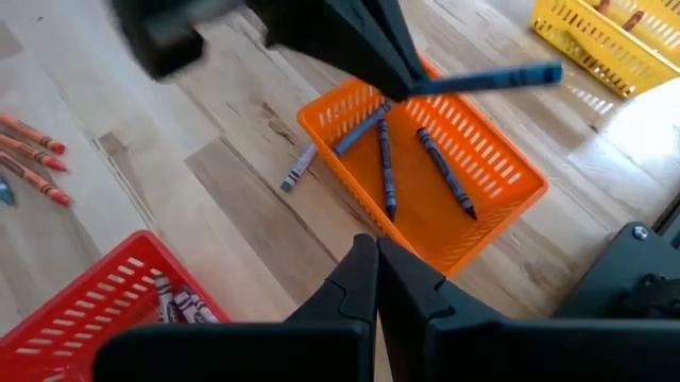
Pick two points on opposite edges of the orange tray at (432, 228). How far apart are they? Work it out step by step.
True size ≈ 15.1 cm
Edge pixels: (347, 80), (494, 237)
Size in the image = √((494 − 347)² + (237 − 80)²) = 215 px
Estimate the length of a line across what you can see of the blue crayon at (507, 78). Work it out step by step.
True size ≈ 6.2 cm
Edge pixels: (414, 90), (562, 71)
Size in the image = √((562 − 414)² + (90 − 71)²) = 149 px
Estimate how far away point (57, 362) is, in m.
0.216
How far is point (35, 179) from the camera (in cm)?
26.6
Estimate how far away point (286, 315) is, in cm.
25.1
